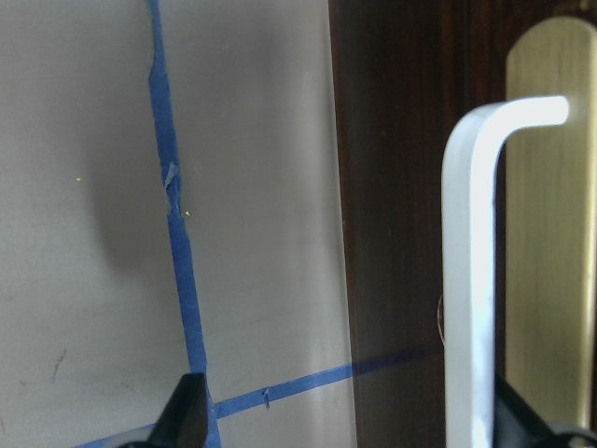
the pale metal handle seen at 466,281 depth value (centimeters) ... 12.6
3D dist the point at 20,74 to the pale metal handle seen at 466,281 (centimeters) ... 21.8
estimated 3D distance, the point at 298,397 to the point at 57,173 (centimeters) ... 19.5
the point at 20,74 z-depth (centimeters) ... 20.6
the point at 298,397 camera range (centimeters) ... 28.3
